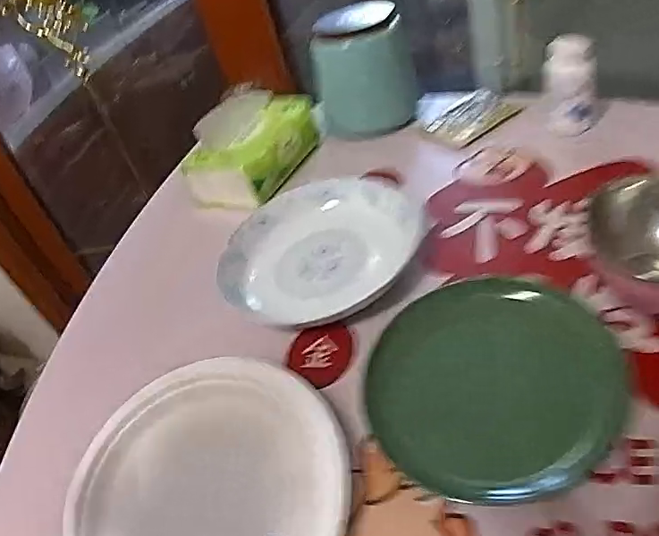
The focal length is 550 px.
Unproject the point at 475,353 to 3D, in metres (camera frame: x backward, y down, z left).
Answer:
(-0.362, 0.058, -0.100)

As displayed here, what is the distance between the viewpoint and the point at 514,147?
0.54 meters

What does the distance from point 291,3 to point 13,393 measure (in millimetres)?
1227

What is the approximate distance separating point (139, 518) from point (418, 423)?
214mm

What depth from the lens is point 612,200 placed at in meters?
0.36

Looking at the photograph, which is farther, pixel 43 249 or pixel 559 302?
pixel 43 249

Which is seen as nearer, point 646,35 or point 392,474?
point 392,474

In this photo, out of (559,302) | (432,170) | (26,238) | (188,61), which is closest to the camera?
(559,302)

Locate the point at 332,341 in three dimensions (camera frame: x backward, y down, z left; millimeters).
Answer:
(-415, 56, -2)

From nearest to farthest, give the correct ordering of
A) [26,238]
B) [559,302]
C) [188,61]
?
1. [559,302]
2. [188,61]
3. [26,238]

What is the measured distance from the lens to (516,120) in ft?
1.91

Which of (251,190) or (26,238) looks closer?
(251,190)

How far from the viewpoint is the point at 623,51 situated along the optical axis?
1.907ft

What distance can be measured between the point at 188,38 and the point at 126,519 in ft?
2.21

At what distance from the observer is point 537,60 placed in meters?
0.63

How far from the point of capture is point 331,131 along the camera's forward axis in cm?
65.7

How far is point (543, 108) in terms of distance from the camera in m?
0.59

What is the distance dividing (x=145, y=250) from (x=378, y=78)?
0.31 m

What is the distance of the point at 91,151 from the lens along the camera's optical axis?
0.98 metres

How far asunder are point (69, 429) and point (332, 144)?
0.41m

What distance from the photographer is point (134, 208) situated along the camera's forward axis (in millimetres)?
1073

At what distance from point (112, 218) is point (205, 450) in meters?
0.86

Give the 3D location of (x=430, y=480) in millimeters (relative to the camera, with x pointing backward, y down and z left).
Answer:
(-302, 125, -58)
